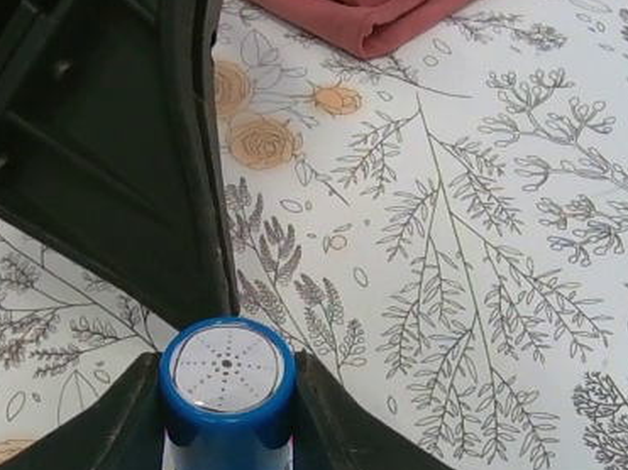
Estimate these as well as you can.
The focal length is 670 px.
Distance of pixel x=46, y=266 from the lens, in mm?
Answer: 231mm
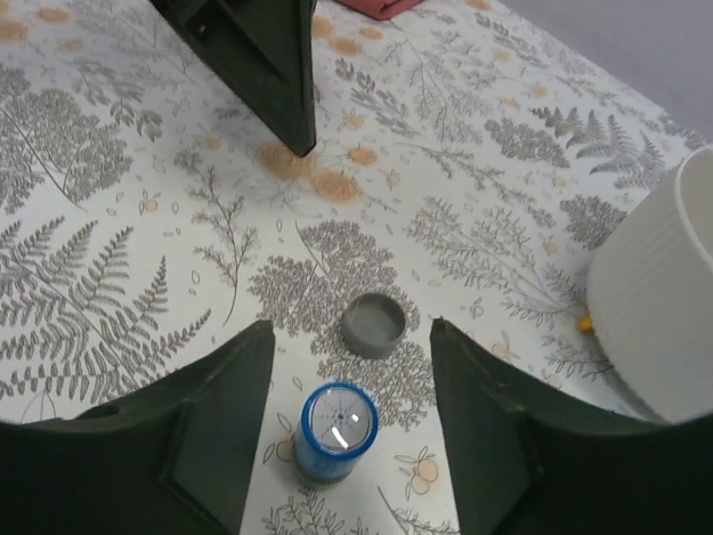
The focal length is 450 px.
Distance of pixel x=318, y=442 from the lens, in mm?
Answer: 149mm
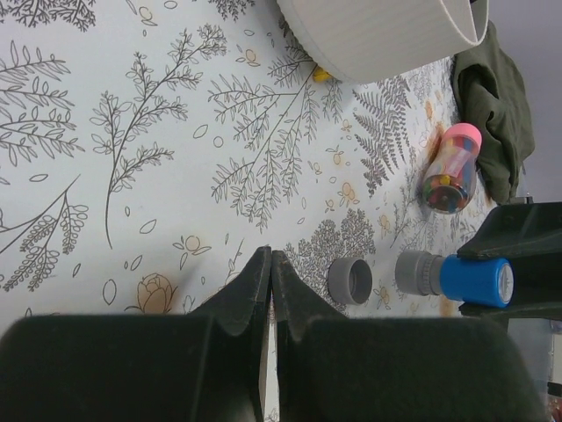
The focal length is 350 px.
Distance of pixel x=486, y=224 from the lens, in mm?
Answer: 225mm
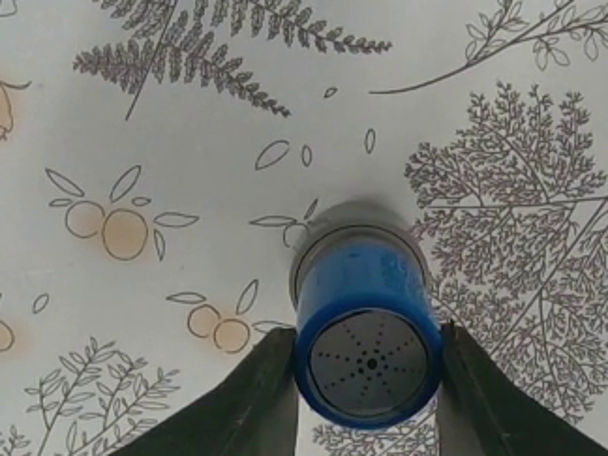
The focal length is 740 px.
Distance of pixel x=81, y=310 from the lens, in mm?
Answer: 190mm
